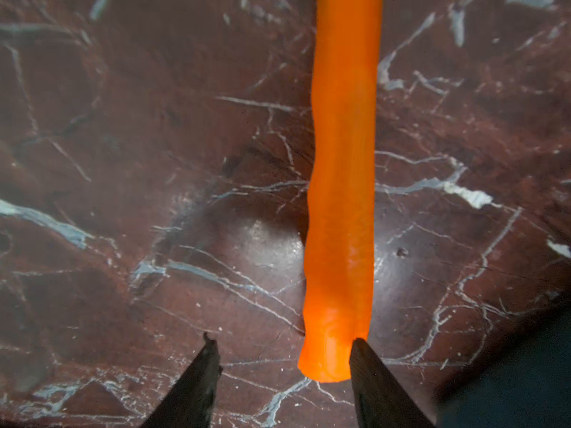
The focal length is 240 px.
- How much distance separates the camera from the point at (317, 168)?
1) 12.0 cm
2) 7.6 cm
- 2
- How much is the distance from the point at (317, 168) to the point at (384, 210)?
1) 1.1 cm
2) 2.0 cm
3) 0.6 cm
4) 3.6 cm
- 4
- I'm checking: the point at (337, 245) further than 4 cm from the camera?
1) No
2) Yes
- 2
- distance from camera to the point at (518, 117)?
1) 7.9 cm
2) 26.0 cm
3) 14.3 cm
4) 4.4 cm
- 1
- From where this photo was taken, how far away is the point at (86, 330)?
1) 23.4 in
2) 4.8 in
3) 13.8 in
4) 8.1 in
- 2
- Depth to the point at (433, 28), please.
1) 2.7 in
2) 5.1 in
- 1
